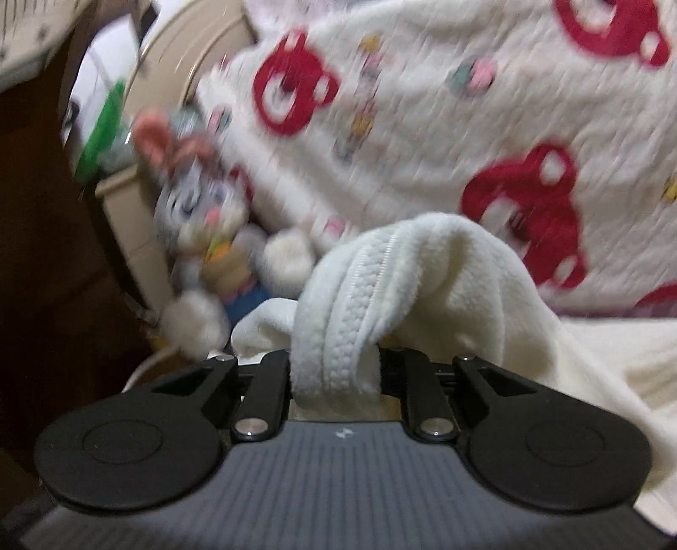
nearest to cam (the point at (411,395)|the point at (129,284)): The point at (411,395)
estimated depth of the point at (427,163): 0.468 m
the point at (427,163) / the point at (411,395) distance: 0.452 m
